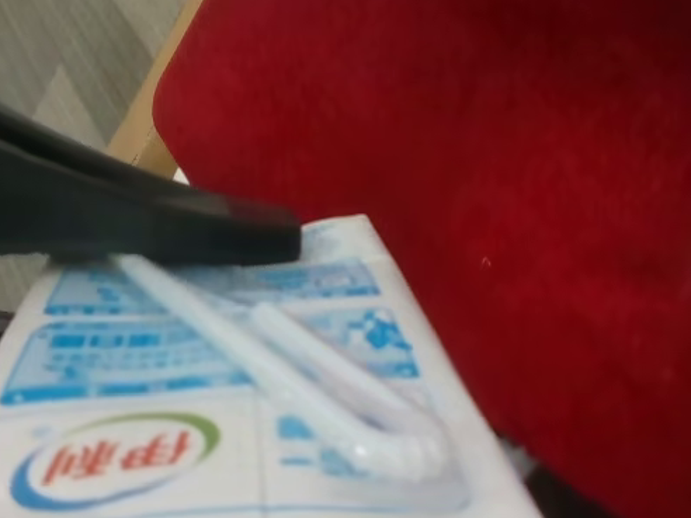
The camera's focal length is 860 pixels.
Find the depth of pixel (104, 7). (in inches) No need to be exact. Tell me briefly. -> About 64 in from the camera.
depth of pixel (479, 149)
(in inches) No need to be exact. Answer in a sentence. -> I'd say 18 in.
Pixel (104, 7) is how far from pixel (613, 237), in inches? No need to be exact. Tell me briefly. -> Approximately 57 in.
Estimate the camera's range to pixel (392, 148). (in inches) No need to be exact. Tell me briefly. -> Close to 19 in.
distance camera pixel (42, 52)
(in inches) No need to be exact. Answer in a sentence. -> Pixel (42, 52) sits about 70 in away.
